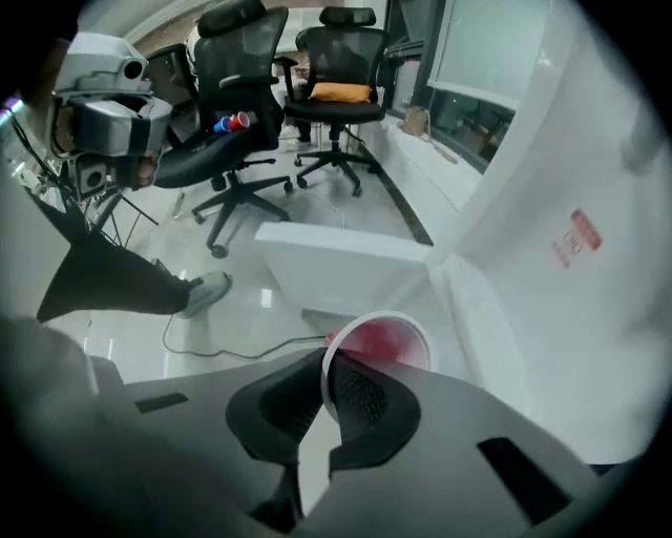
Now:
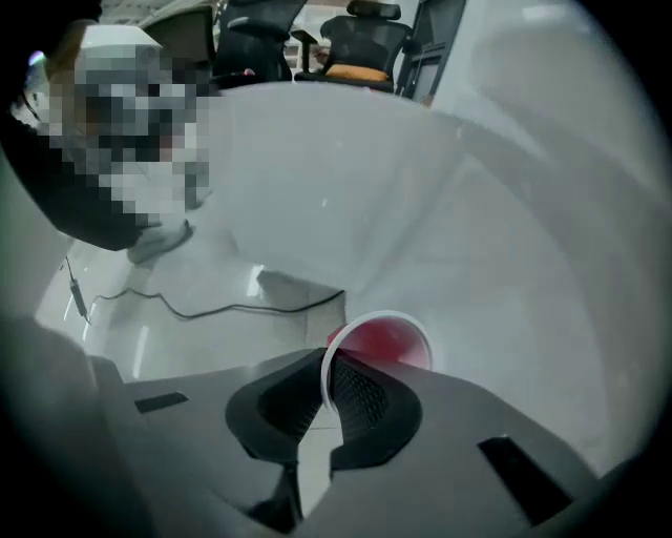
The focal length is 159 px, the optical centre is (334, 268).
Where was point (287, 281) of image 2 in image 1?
[324, 313]
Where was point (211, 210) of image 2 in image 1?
[238, 256]
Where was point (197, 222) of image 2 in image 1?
[230, 270]
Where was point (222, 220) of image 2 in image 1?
[253, 265]
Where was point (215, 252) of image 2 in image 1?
[259, 297]
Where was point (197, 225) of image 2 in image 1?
[232, 273]
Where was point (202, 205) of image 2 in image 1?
[228, 253]
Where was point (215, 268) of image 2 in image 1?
[265, 311]
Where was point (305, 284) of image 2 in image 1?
[337, 313]
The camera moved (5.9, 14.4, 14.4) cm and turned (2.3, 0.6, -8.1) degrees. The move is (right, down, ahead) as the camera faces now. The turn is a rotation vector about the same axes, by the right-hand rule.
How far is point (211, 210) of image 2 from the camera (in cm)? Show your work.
In image 1: (238, 256)
Lens distortion: too large to triangulate
Depth ~ 53.5 cm
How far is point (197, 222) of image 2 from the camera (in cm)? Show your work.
In image 1: (230, 270)
Lens distortion: too large to triangulate
Depth ~ 49.2 cm
